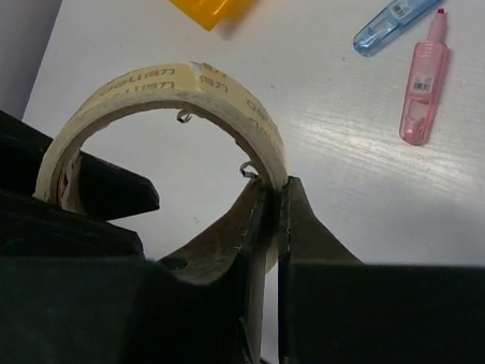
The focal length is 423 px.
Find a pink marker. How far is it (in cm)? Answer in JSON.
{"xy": [425, 77], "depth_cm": 33.6}
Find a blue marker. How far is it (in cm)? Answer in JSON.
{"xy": [408, 2], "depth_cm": 35.5}
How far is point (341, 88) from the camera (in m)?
0.386
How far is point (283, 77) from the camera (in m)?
0.419
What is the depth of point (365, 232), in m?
0.351
